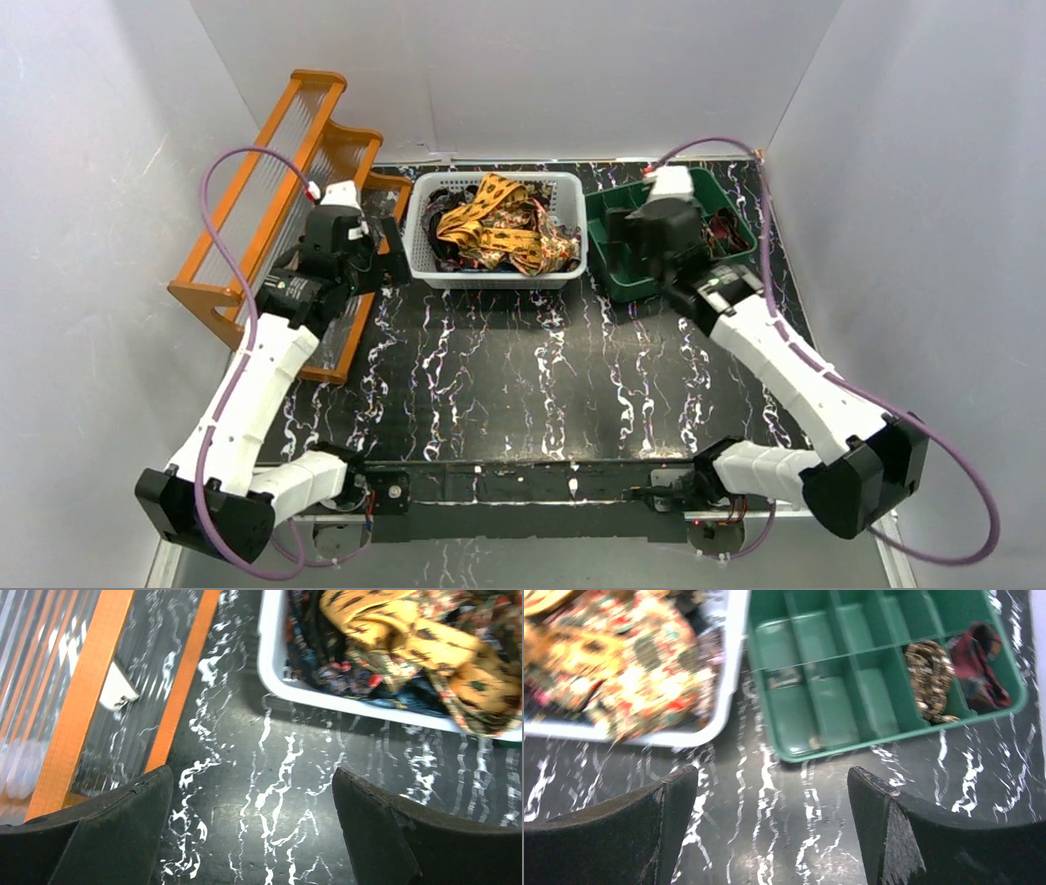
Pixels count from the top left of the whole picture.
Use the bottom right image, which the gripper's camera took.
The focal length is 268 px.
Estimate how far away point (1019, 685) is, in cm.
31.2
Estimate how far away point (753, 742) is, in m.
0.382
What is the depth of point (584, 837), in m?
0.064
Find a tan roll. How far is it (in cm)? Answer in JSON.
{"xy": [930, 679], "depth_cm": 34.0}
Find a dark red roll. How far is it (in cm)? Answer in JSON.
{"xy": [979, 664], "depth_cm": 31.9}
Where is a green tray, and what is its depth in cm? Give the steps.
Position in the image: (893, 737)
Endpoints: (754, 681), (1001, 626)
Span in the image = √((1001 − 754)² + (681 − 626)²) = 253 px
Real span ≈ 30.8 cm
Distance = focal length × real span ÷ span in the image = 268 × 30.8 ÷ 253 = 32.6 cm
